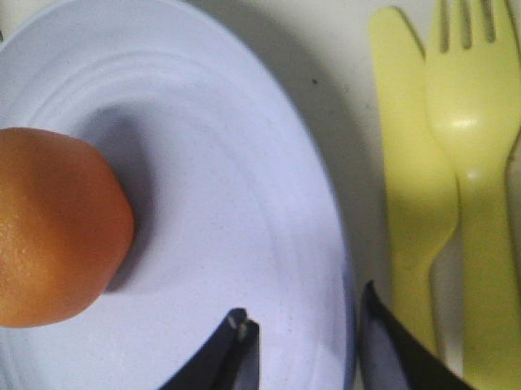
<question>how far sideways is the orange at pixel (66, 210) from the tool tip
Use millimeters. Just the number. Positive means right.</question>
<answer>-79</answer>
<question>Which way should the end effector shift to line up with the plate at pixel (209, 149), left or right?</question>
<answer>left</answer>
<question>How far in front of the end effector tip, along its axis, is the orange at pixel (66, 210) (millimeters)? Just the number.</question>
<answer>44</answer>
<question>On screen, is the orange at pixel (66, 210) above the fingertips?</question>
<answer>yes</answer>
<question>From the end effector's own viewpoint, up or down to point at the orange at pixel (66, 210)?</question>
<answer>up</answer>
